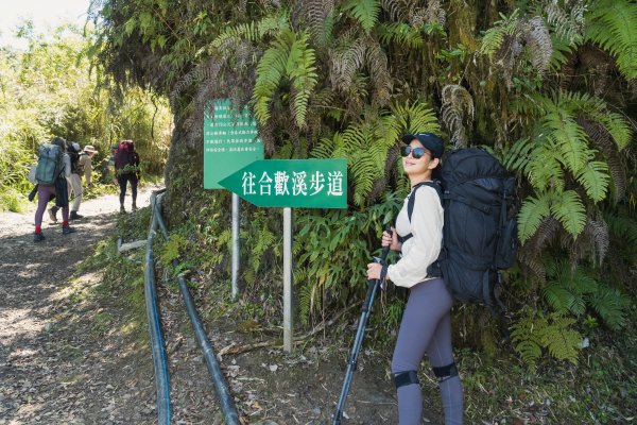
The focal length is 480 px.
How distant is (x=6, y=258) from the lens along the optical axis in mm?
7812

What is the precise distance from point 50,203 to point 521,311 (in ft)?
37.9

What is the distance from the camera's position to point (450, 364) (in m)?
3.03

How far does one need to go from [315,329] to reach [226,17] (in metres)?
3.34

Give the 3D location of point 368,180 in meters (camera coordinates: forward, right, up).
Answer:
(3.63, 0.39, 0.25)

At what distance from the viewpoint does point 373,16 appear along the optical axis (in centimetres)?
323

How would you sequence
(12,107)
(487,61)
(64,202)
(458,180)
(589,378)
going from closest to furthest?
(458,180) < (487,61) < (589,378) < (64,202) < (12,107)

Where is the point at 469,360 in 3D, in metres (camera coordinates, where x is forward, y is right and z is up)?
(4.02, 1.28, -1.25)

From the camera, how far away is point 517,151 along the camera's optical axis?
3492 mm

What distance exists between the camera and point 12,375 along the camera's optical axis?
14.6 ft

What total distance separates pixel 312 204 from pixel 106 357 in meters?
2.72

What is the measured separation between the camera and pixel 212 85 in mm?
4090

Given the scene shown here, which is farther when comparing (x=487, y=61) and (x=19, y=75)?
(x=19, y=75)

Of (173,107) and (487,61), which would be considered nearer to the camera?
(487,61)

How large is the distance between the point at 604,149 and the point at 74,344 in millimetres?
5236

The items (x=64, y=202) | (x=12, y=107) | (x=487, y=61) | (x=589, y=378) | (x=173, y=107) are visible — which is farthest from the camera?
(x=12, y=107)

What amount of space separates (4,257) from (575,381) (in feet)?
27.3

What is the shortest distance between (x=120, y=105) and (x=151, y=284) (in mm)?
3288

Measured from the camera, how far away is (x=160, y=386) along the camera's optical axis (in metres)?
3.71

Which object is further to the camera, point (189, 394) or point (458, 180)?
point (189, 394)

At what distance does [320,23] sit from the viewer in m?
3.30

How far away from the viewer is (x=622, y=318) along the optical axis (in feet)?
14.2

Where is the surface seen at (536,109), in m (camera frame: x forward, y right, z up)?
(3.49, 1.60, 0.75)
